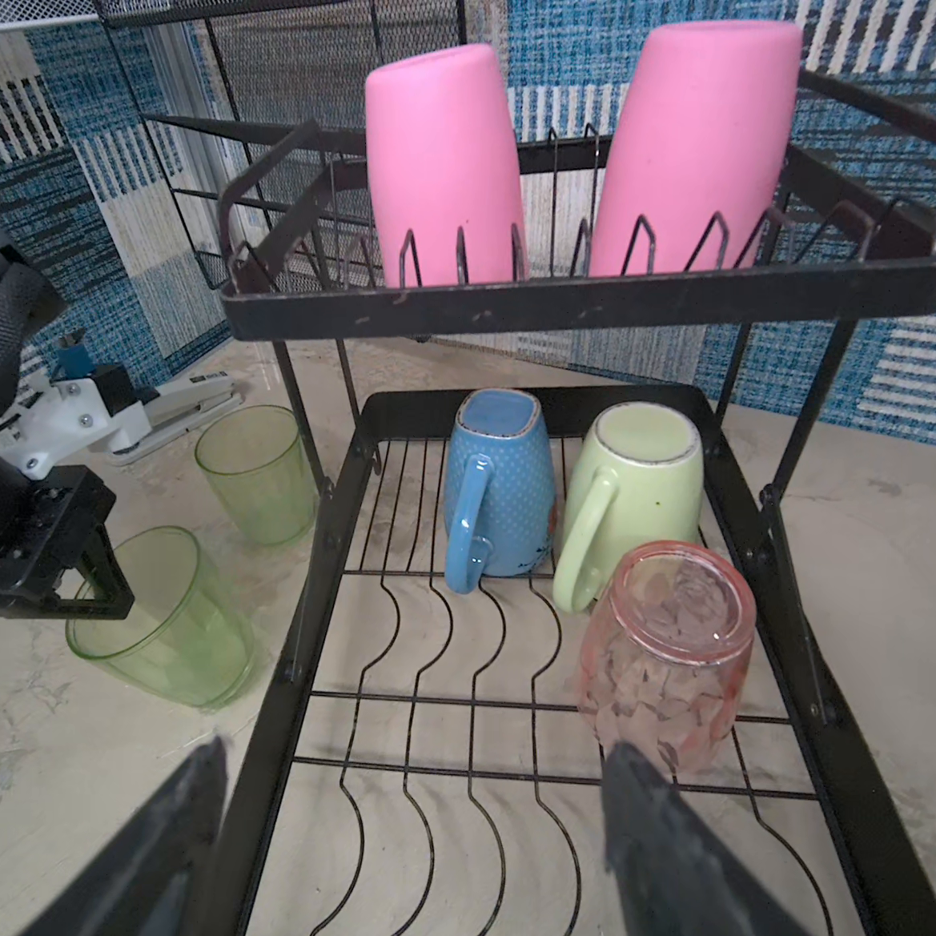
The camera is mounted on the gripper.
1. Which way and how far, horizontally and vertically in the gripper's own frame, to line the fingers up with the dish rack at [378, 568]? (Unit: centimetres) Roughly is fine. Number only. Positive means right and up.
(-3, -16)
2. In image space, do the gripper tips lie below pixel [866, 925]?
no
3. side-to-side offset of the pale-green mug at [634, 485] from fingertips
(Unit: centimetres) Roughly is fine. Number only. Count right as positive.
12
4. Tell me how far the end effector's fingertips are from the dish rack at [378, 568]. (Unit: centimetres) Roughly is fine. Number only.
32
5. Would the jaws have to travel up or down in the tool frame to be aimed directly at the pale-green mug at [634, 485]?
down
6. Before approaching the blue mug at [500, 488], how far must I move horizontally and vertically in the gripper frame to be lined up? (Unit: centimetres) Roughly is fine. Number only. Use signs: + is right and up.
(5, -8)
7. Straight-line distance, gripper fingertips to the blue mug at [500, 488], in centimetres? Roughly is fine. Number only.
27
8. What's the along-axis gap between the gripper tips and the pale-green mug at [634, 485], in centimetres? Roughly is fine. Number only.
21
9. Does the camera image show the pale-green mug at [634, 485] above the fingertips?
yes
